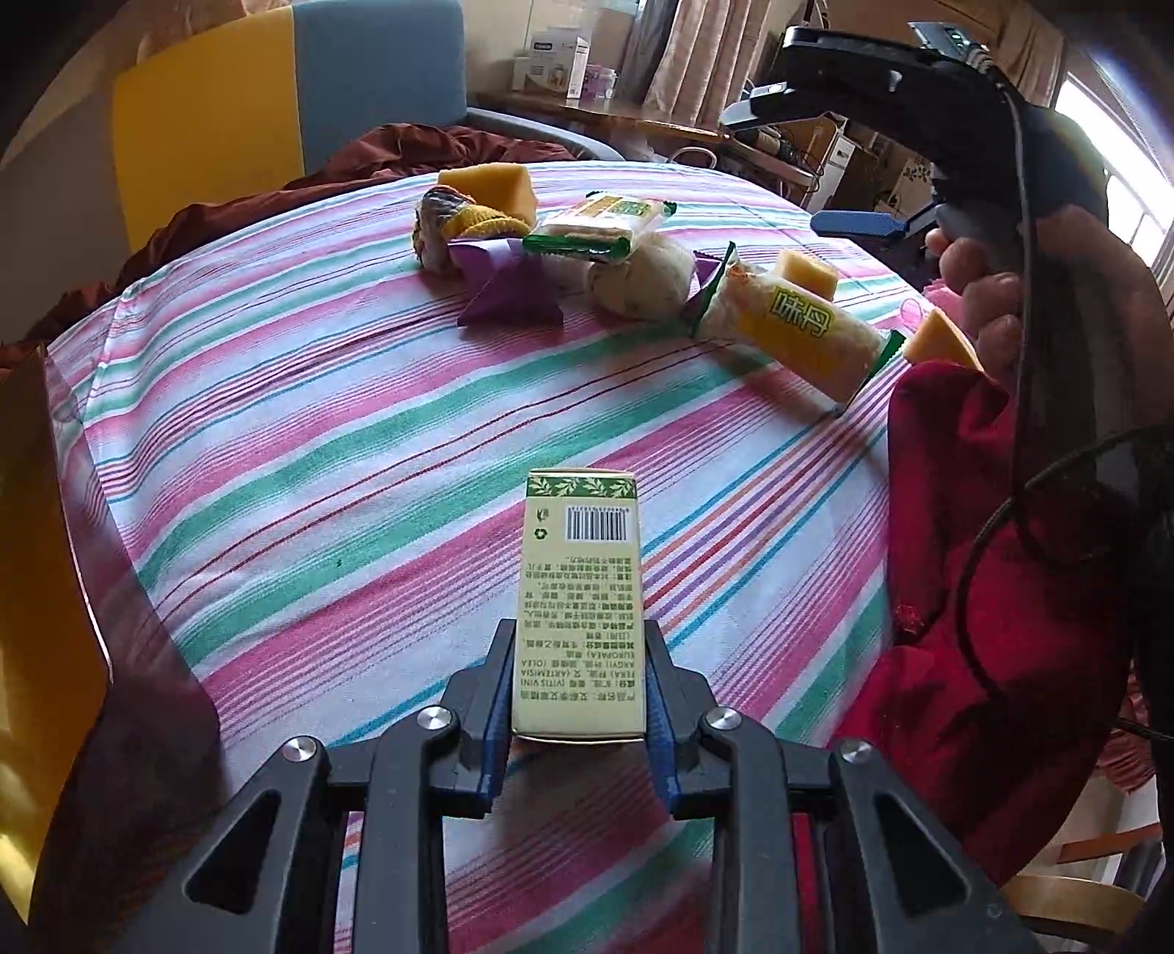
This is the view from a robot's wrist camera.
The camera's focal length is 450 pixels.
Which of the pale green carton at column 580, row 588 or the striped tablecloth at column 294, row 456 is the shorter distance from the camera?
Of the pale green carton at column 580, row 588 and the striped tablecloth at column 294, row 456, nearest the camera position is the pale green carton.
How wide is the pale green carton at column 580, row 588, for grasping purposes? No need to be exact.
The pale green carton at column 580, row 588 is roughly 3 cm across.
